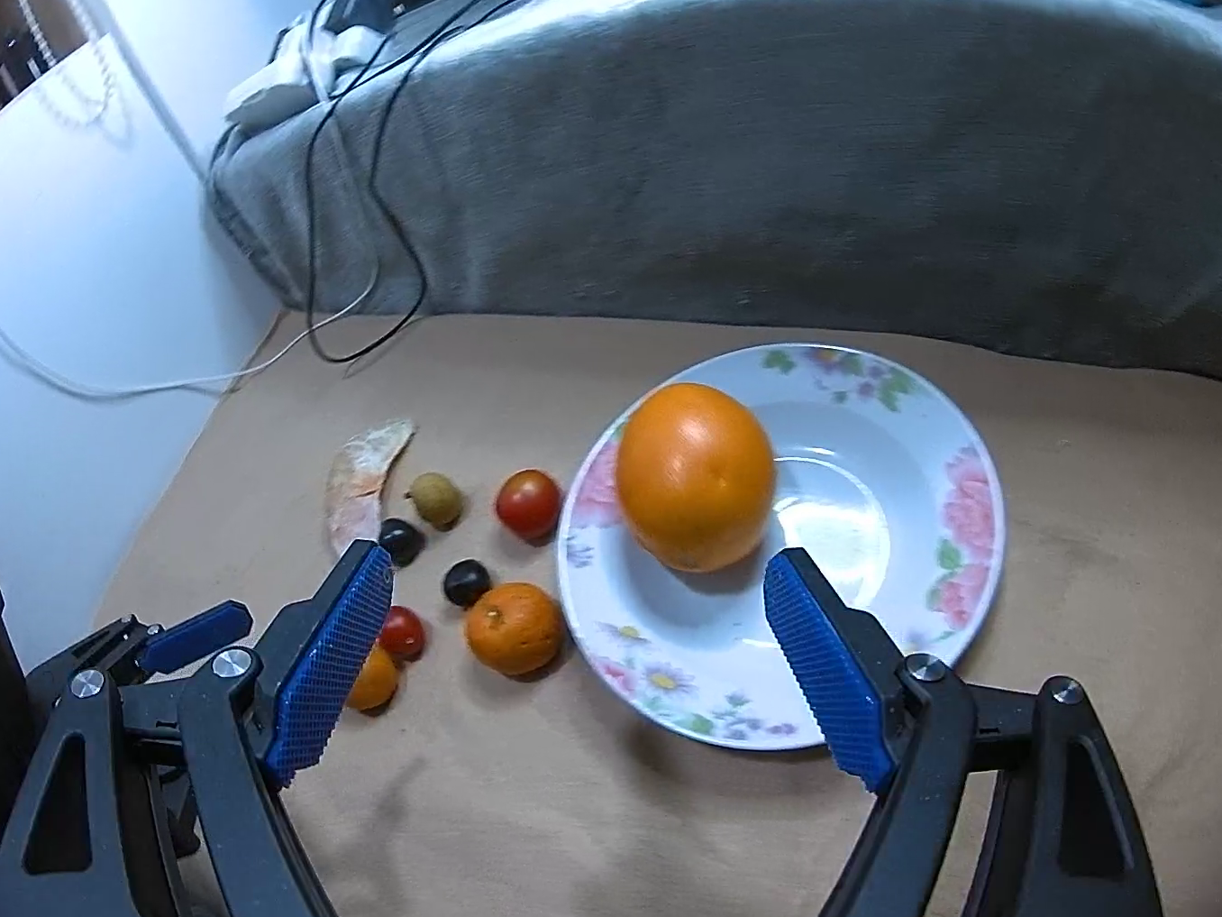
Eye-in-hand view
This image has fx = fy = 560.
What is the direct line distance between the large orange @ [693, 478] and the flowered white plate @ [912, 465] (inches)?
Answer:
3.9 inches
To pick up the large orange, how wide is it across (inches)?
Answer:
2.4 inches
